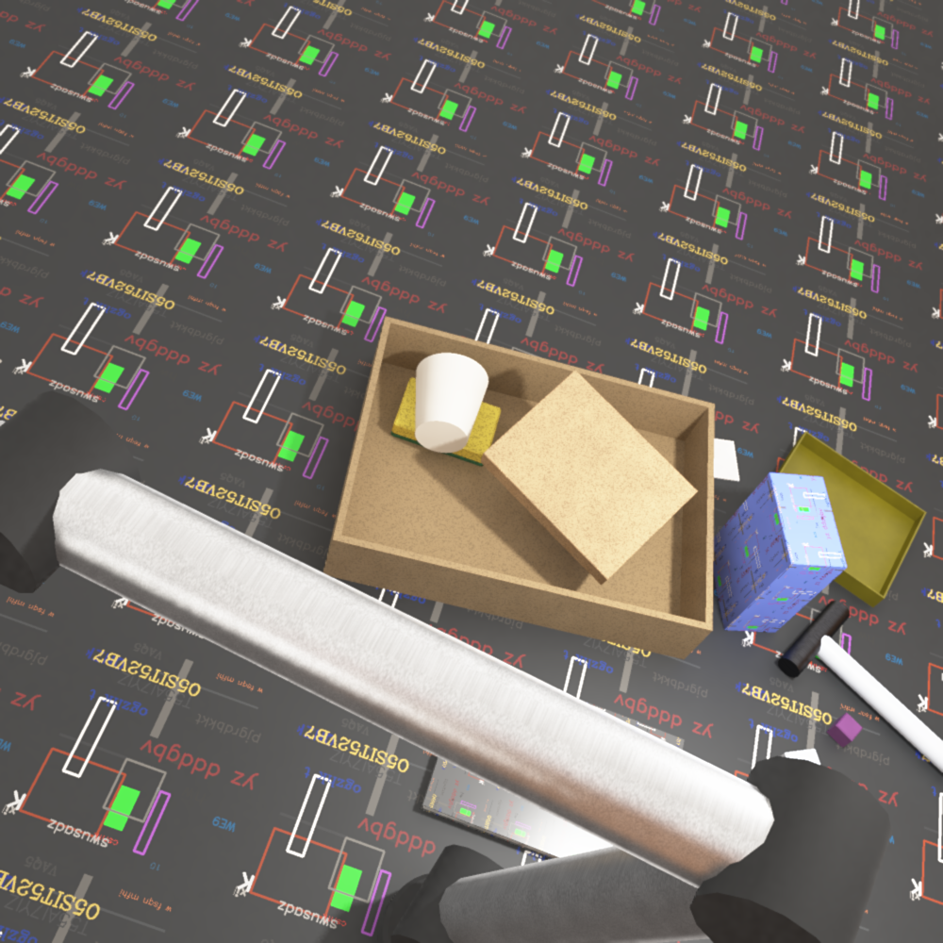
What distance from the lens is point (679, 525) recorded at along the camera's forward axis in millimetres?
1316

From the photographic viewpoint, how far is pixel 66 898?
95.4 cm

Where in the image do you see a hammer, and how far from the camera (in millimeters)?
[856,678], 1239 millimeters

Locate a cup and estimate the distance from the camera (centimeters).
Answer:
(447, 401), 123.7 centimeters

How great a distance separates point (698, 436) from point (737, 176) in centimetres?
55.2

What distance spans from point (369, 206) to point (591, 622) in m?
0.638

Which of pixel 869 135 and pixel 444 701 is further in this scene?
pixel 869 135

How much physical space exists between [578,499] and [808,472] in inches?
15.11

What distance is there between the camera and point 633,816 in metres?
0.574

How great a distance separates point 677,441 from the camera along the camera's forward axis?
1.385 meters

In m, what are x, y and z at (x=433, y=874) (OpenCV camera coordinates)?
(-0.031, 0.332, 0.931)

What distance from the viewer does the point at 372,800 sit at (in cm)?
106.1

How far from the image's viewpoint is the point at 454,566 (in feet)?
3.709

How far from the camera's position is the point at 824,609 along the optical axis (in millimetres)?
1284

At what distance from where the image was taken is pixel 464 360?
1.264m

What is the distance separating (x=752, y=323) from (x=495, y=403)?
1.361 ft

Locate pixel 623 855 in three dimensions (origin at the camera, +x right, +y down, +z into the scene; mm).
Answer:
(93, 235, 692)

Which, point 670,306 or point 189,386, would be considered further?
point 670,306

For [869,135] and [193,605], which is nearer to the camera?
[193,605]
